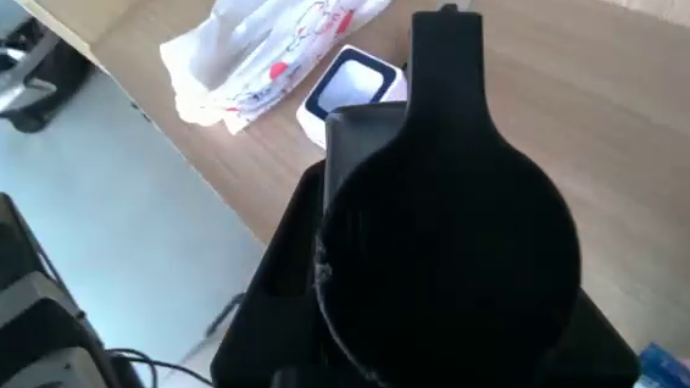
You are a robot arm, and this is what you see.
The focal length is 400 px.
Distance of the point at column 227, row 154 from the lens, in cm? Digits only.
55
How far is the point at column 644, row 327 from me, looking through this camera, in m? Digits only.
0.34
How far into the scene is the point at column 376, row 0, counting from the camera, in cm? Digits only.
55
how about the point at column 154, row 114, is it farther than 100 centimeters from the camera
no
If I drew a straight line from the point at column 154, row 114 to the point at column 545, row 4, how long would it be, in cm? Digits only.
58
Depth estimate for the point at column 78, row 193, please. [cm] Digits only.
168
